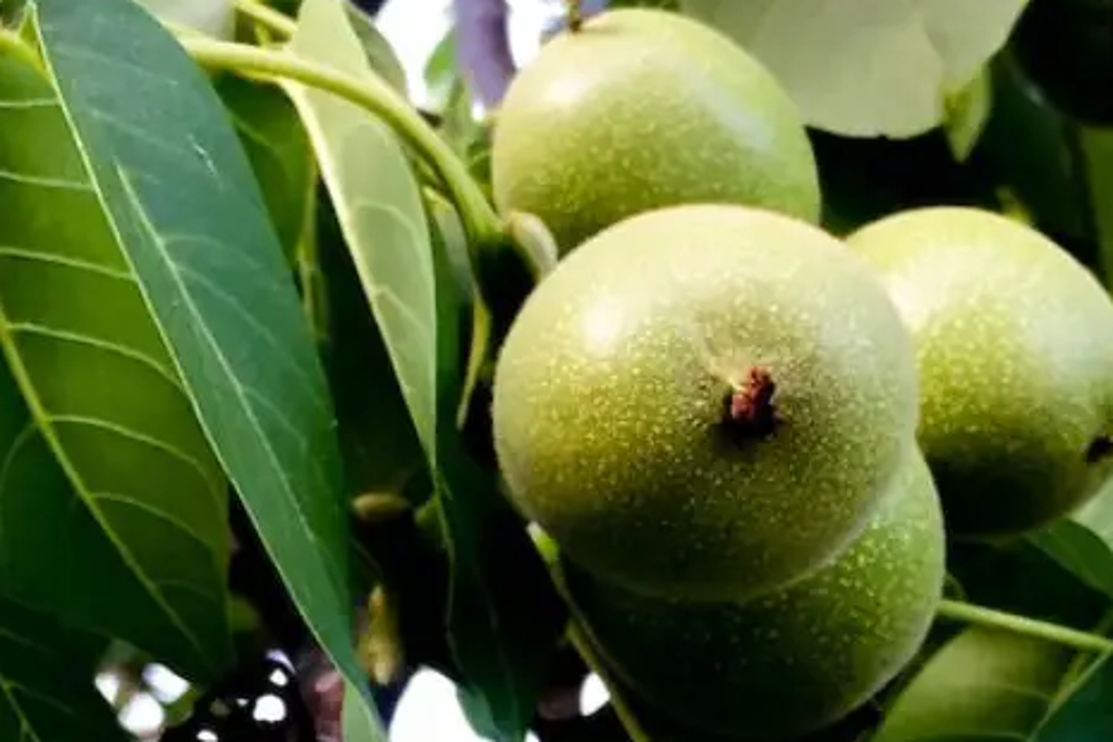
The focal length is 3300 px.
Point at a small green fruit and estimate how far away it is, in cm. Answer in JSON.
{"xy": [704, 400], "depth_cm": 35.5}
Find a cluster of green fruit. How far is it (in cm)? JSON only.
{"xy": [771, 384], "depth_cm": 35.3}
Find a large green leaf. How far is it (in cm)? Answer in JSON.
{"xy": [216, 312], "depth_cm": 34.1}
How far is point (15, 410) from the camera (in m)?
0.371
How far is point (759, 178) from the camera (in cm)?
41.8
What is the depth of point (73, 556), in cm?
37.7
